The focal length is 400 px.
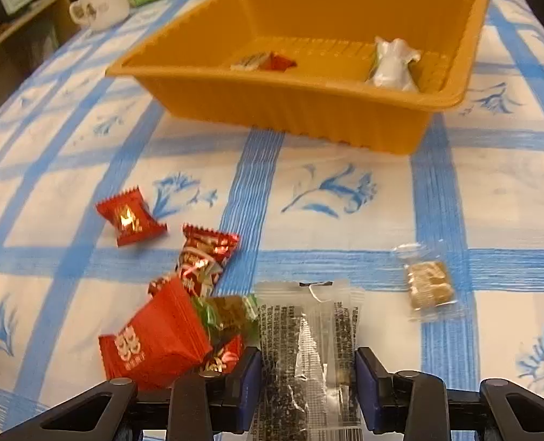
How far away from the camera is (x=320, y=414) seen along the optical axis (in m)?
0.13

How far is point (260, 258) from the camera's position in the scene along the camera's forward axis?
0.23 meters

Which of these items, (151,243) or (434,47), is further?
(434,47)

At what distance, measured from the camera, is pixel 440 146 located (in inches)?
10.14

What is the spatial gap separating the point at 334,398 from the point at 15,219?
0.33 m

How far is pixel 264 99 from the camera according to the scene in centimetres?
26.5

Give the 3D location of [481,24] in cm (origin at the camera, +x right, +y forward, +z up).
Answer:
(14.9, 24.5, 15.0)

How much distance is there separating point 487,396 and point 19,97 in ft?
2.30

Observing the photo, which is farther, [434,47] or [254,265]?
[434,47]

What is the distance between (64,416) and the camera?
0.230 feet

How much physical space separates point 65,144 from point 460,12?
1.324 feet

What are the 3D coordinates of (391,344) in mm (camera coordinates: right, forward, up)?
(56, 178, -58)

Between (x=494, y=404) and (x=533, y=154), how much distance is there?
233mm

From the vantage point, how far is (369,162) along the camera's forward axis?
0.848 ft

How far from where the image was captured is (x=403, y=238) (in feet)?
0.71

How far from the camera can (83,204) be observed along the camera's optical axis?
0.30 metres

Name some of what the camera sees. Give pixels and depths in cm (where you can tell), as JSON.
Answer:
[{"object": "orange tray", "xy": [254, 98], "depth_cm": 26.8}, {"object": "small clear-wrapped biscuit", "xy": [426, 283]}]

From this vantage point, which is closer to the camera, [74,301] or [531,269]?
[531,269]
